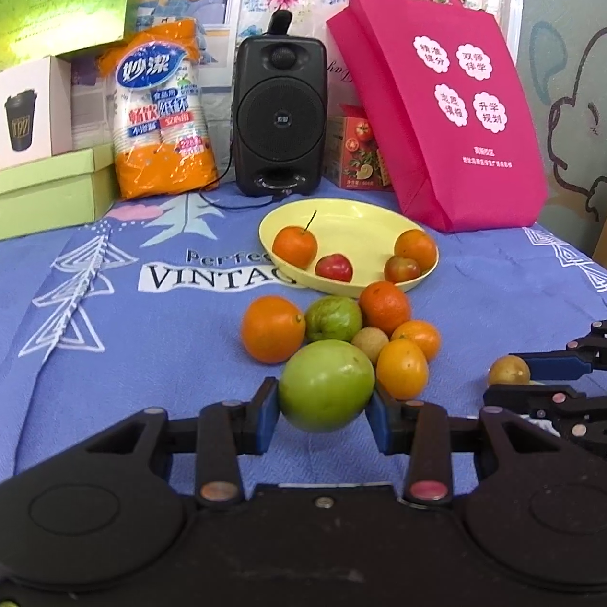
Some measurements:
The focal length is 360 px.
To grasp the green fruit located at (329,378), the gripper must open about three centimetres.
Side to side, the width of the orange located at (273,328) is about four centimetres.
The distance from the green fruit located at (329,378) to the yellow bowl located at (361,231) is thirty-one centimetres.
